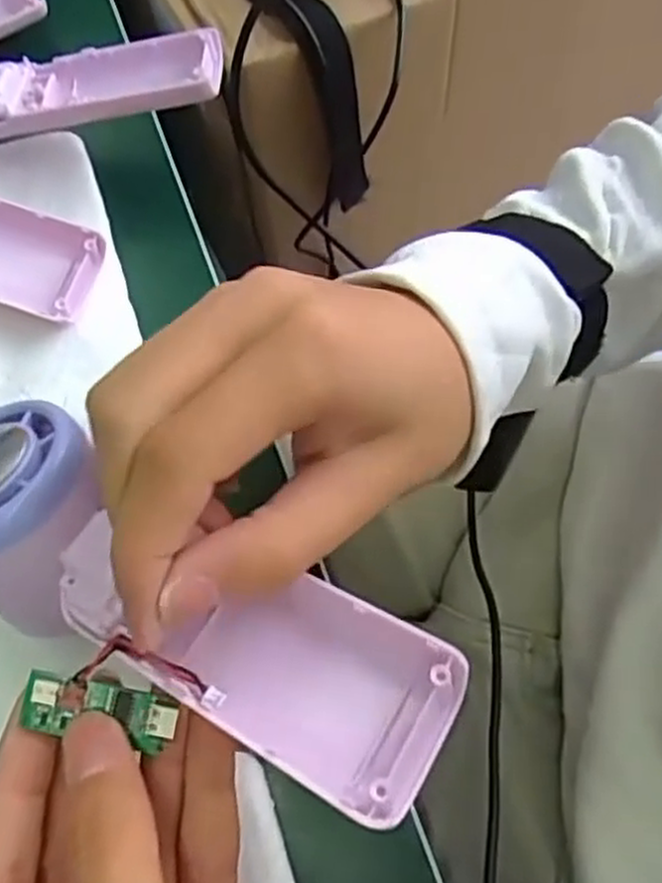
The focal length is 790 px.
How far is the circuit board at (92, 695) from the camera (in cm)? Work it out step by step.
Endpoints: (23, 694), (176, 724)
Actual size ~ 4.0 cm
Apparent size = sqrt((176 - 23)**2 + (724 - 694)**2) = 156 px
Distance from the camera = focal length * actual size / apparent size = 790 * 4.0 / 156 = 20.3 cm
